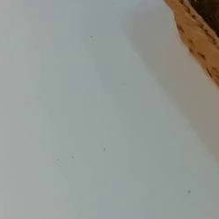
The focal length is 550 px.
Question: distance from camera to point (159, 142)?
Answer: 52.8 cm.

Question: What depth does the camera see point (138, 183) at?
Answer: 49.4 cm.

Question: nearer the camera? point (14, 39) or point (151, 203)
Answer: Point (151, 203).

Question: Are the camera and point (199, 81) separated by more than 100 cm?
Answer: No.

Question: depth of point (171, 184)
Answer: 49.4 cm.

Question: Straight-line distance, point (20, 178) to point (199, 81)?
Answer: 21.7 cm.

